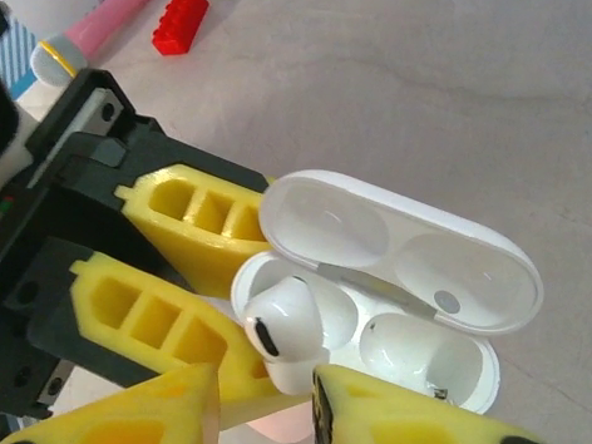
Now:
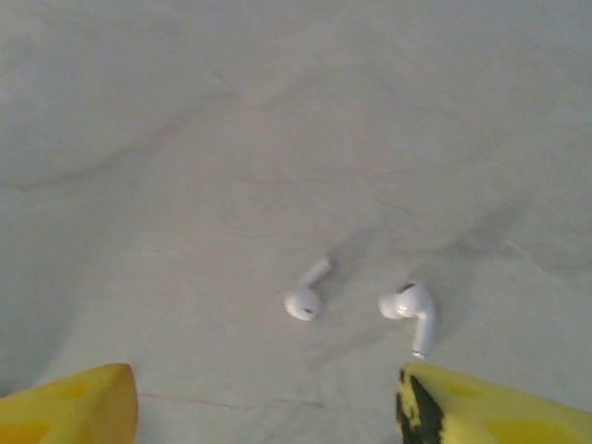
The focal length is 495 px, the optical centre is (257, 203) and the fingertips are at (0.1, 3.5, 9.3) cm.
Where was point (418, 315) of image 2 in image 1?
out of view
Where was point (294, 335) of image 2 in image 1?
out of view
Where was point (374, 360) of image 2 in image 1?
out of view
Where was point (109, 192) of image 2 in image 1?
[520, 130]
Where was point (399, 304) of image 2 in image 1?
out of view
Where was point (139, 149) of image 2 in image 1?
[578, 103]
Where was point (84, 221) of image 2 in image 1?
[475, 145]
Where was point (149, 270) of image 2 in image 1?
[545, 230]
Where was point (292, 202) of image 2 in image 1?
out of view
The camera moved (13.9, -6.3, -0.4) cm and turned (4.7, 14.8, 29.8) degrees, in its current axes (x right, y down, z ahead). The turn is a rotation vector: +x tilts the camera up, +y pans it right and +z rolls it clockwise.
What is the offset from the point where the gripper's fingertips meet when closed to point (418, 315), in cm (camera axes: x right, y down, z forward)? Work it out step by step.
Same point in image 1: out of view, so can't triangulate
Depth ≈ 22.0 cm
Right of the camera = (x - centre x) · depth / focal length = (418 - 257) · 22.0 / 495 = 7.2 cm
Down from the camera = (y - centre y) · depth / focal length = (315 - 203) · 22.0 / 495 = 5.0 cm
From the fingertips = (right, down, depth) - fingertips = (7.2, 5.0, 22.0) - (0.1, 3.5, 9.3) = (7.1, 1.5, 12.7) cm
Is that point where the fingertips would close? no
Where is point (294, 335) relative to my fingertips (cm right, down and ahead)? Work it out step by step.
Same point in image 1: out of view, so can't triangulate
Depth ≈ 24.4 cm
Right of the camera = (x - centre x) · depth / focal length = (294 - 257) · 24.4 / 495 = 1.8 cm
Down from the camera = (y - centre y) · depth / focal length = (335 - 203) · 24.4 / 495 = 6.5 cm
From the fingertips = (right, down, depth) - fingertips = (1.8, 6.5, 24.4) - (0.1, 3.5, 9.3) = (1.7, 3.0, 15.1) cm
Is that point where the fingertips would close? no
